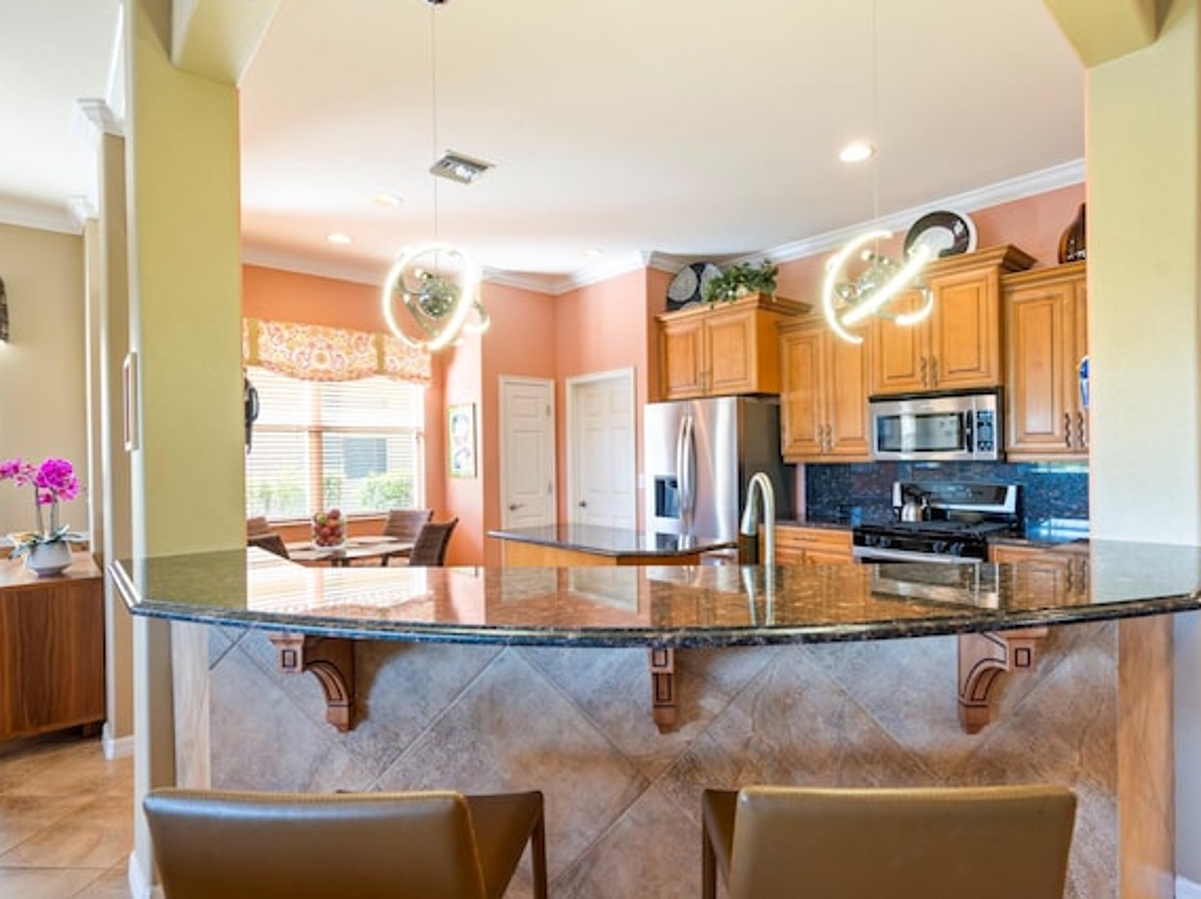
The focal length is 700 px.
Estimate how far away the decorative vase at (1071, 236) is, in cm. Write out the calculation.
Endpoints: (1079, 204), (1079, 261)
True size ≈ 30.0 cm
Size in pixels = 261 − 204 = 57 px
Distance = focal length × true size / size in pixels = 700 × 30.0 / 57 = 368.4 cm
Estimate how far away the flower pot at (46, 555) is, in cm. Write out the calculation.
Endpoints: (25, 558), (72, 558)
True size ≈ 22.2 cm
Size in pixels = 72 − 25 = 47 px
Distance = focal length × true size / size in pixels = 700 × 22.2 / 47 = 330.6 cm
